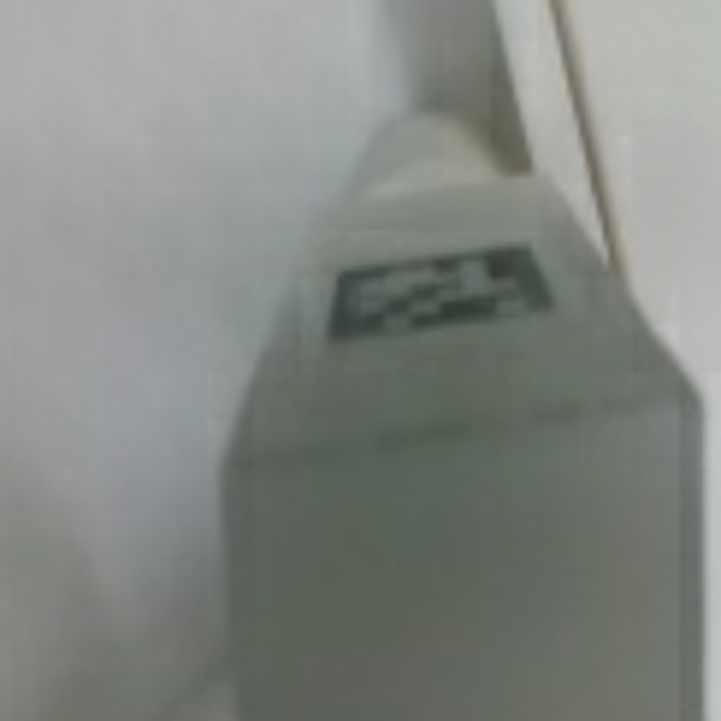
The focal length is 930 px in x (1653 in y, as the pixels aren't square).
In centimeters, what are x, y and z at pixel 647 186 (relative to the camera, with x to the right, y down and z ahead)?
(3.8, -1.3, 12.4)

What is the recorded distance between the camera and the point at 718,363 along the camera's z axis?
127mm

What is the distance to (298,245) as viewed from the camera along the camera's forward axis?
15.5cm

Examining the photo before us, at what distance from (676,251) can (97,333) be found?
0.094m

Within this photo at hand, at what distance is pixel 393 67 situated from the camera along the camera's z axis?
15.0 centimetres

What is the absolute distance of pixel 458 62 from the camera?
0.489 feet

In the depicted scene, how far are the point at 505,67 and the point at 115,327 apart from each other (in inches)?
2.72

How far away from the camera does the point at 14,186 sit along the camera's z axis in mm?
158

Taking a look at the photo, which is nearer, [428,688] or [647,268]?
[428,688]

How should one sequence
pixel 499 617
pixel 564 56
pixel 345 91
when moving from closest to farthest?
1. pixel 499 617
2. pixel 564 56
3. pixel 345 91

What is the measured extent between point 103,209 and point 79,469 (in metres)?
0.026

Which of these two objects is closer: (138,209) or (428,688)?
(428,688)

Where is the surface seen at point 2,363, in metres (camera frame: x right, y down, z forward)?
(-0.061, 0.000, 0.162)

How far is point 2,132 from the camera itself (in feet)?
0.515

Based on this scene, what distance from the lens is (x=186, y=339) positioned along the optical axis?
0.159m

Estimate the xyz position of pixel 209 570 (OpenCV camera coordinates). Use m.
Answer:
(-0.026, 0.021, 0.163)

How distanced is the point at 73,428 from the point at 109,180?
0.025 metres

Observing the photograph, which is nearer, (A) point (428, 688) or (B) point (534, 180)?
(A) point (428, 688)

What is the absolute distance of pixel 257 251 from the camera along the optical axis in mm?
156

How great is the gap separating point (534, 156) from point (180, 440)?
0.226ft

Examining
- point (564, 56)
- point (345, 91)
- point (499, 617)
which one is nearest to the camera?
point (499, 617)

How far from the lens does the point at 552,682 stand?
0.059 m
